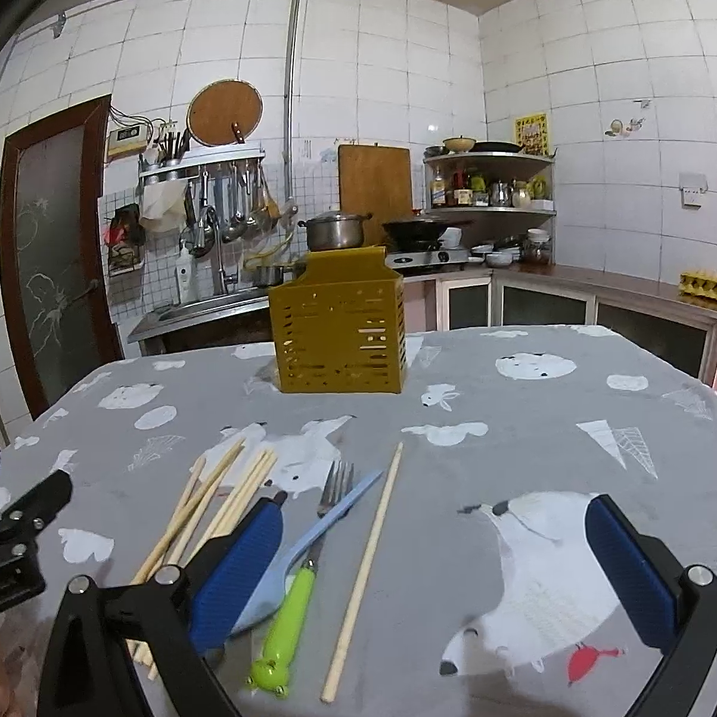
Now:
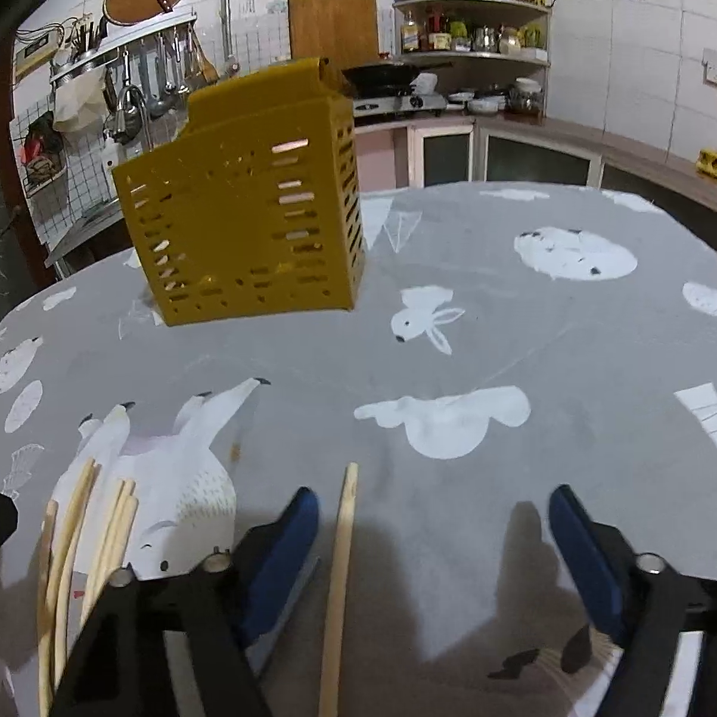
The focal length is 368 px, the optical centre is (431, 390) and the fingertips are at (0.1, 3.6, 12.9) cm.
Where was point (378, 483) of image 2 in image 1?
[411, 451]
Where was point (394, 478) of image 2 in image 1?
[418, 449]
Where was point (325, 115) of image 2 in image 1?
[393, 287]
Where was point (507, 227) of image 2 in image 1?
[494, 354]
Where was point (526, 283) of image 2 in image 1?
[498, 381]
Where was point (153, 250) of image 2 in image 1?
[283, 344]
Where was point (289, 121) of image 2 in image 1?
[373, 288]
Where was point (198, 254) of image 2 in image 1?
[314, 351]
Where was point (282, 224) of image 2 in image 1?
[364, 343]
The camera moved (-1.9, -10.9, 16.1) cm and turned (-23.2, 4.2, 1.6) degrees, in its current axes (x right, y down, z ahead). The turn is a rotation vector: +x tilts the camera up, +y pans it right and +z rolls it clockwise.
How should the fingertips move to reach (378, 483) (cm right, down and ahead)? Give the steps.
In image 1: (411, 451)
Lens distortion: small
Corrected for the turn = (411, 451) rotated by (23.2, -4.2, -1.6) degrees = (383, 300)
Shift in y = 300 - 483 = -183 px
Pixels from centre = 300 - 390 = -90 px
Depth = (focal length * move down - pixels from centre * move ahead) / shift = (368 * (-10.9) - (-90) * 16.1) / (-183) = (-4011.2 - (-1449)) / (-183) = -2562.2 / (-183) = 14.0 cm
Right of the camera = (x - centre x) * depth / focal length = (378 - 431) * 14.0 / 368 = -2.0 cm
Down from the camera = (y - centre y) * depth / focal length = (483 - 390) * 14.0 / 368 = 3.5 cm
Offset = (right, down, depth) - fingertips = (-2.0, 3.5, 14.0) - (0.1, 3.6, 12.9) = (-2.1, -0.1, 1.1) cm
Would the fingertips close on that exact spot? maybe
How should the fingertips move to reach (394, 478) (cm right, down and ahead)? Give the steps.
In image 1: (418, 449)
Lens distortion: small
Corrected for the turn = (418, 449) rotated by (23.2, -4.2, -1.6) degrees = (390, 298)
Shift in y = 298 - 478 = -180 px
Pixels from centre = 298 - 390 = -92 px
Depth = (focal length * move down - pixels from centre * move ahead) / shift = (368 * (-10.9) - (-92) * 16.1) / (-180) = (-4011.2 - (-1481.2)) / (-180) = -2530 / (-180) = 14.1 cm
Right of the camera ~ -1.5 cm
Down from the camera ~ 3.5 cm
Offset = (right, down, depth) - fingertips = (-1.5, 3.5, 14.1) - (0.1, 3.6, 12.9) = (-1.6, -0.1, 1.2) cm
Would the fingertips close on that exact spot? maybe
